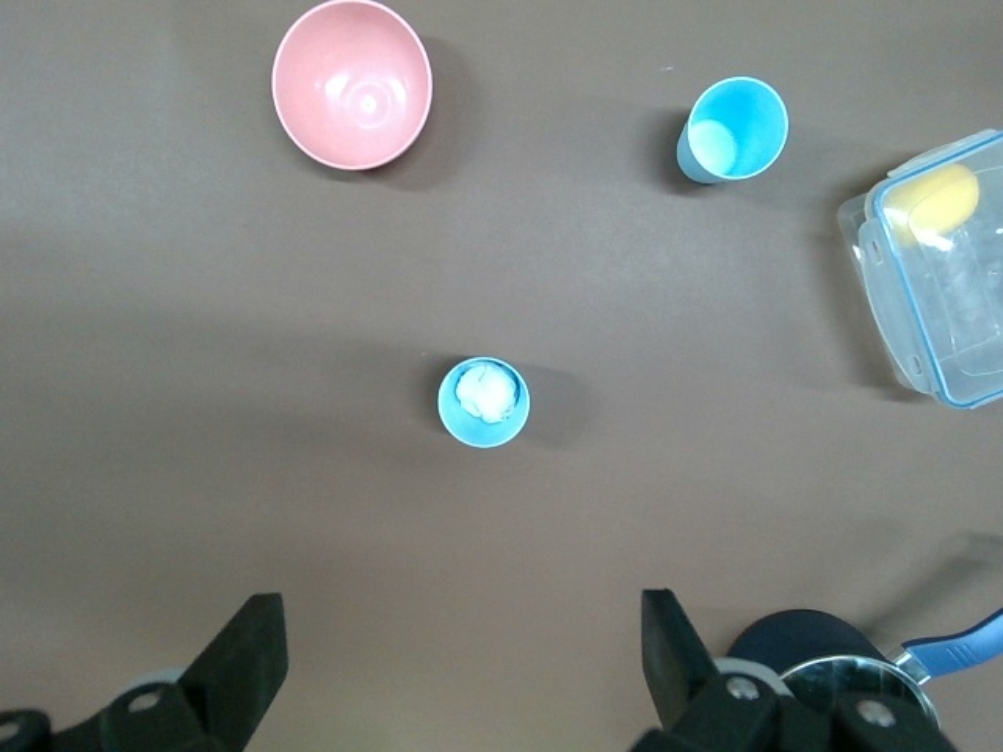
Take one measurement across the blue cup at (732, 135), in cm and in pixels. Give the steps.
Actual span ≈ 8.4 cm
Opposite edges: (732, 79), (732, 179)
Span in pixels = 179 − 79 = 100 px
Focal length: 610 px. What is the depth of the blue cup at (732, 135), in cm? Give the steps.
Depth = focal length × actual span ÷ span in pixels = 610 × 8.4 ÷ 100 = 51.2 cm
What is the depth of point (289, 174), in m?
0.566
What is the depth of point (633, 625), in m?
0.619
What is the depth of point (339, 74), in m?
0.531
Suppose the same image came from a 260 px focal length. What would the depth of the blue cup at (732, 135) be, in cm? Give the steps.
Depth = focal length × actual span ÷ span in pixels = 260 × 8.4 ÷ 100 = 21.8 cm
